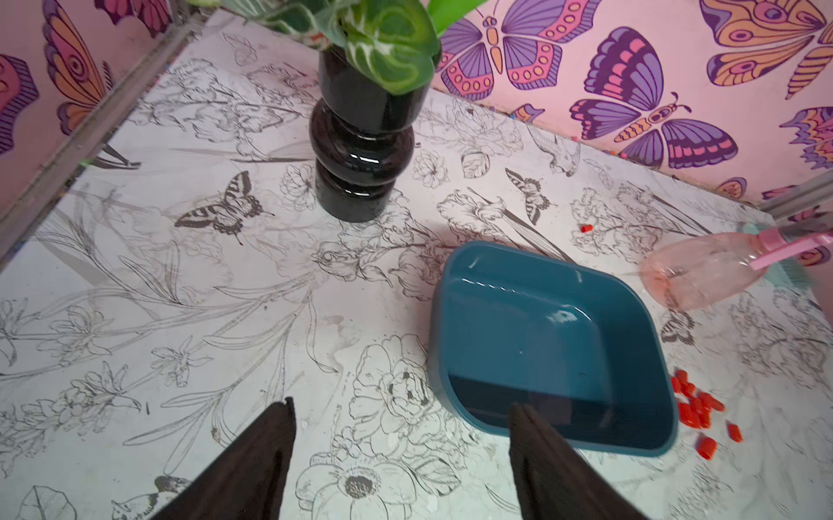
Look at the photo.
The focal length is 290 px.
| the dark vase alignment move from the gripper's centerline (m; positive means right and up) | -0.033, 0.069 |
| TCP approach distance the dark vase (m) | 0.189 |
